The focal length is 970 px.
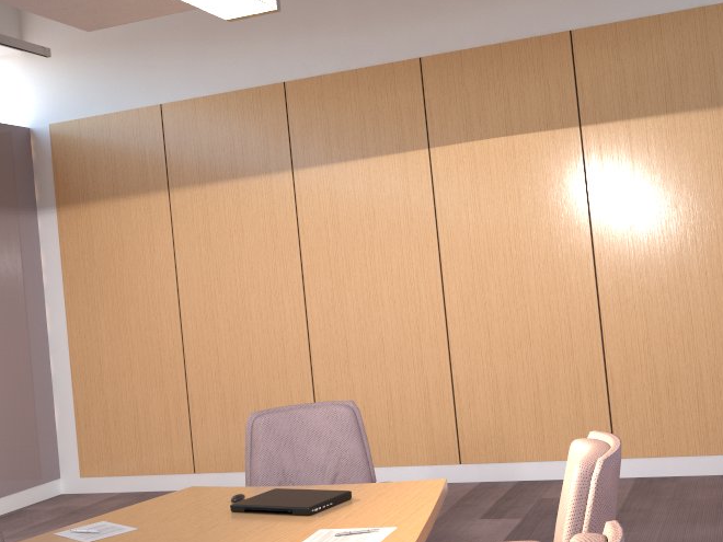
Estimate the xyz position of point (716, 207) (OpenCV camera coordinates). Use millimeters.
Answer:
(2301, -411, 6162)

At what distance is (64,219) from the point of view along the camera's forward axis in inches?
320

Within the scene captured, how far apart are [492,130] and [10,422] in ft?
14.2

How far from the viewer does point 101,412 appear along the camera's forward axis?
8004mm

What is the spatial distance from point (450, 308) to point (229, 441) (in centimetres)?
207

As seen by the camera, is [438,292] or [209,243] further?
[209,243]

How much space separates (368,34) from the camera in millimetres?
7073

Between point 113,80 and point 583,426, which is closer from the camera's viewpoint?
point 583,426

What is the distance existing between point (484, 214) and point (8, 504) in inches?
168

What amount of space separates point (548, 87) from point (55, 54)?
13.6 ft

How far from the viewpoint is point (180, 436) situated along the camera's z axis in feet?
25.3

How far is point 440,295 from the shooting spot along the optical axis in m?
6.89

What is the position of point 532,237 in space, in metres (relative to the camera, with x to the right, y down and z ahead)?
(1.18, -0.23, 6.63)

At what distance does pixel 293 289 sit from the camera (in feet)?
24.1

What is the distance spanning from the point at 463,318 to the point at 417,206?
0.86m

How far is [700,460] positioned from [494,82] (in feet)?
9.50

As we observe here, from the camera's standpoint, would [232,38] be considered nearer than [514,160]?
No

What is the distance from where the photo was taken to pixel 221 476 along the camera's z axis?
760 centimetres

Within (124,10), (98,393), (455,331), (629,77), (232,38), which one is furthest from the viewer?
(98,393)

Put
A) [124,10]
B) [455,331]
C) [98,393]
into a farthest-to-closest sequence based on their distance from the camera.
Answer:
1. [98,393]
2. [455,331]
3. [124,10]

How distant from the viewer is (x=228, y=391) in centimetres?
756

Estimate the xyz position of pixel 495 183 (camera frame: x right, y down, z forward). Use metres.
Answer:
(0.94, -0.61, 6.72)

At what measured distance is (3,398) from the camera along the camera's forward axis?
7683 millimetres
